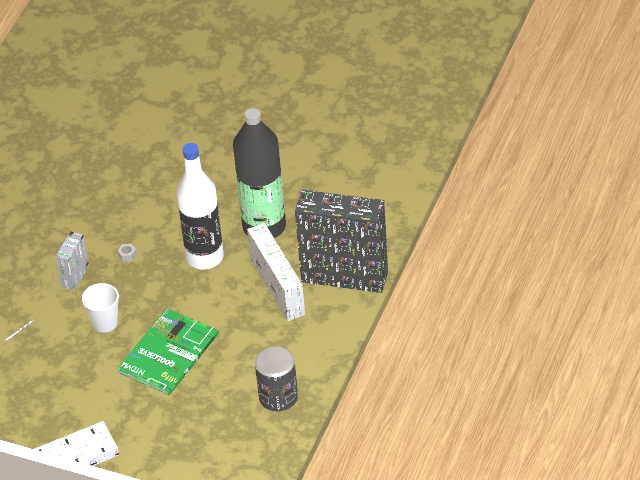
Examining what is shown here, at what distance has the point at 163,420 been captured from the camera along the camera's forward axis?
4.74 m

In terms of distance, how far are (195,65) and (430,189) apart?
2.062ft

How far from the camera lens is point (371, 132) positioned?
17.156 ft

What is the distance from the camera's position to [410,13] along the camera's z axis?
17.946 ft

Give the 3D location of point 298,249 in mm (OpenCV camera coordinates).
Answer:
(-42, 18, 4887)

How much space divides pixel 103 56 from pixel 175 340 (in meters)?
0.84

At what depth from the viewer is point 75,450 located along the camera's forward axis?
467.1cm

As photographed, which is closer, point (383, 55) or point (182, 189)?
point (182, 189)

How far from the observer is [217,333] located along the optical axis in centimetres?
487.2

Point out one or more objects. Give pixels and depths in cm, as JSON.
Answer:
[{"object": "box", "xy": [276, 272], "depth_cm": 485.7}, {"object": "cup", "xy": [101, 306], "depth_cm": 491.4}]

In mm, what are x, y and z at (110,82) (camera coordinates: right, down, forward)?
(-445, -335, 5375)

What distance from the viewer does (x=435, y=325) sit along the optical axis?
19.848ft

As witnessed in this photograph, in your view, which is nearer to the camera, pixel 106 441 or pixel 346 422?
pixel 106 441

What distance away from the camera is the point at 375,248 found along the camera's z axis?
4.83 m

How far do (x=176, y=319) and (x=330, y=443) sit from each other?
1.03 metres

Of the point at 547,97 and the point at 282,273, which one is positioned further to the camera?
the point at 547,97

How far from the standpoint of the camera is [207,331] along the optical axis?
4870 millimetres

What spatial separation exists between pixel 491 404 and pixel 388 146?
3.034 feet
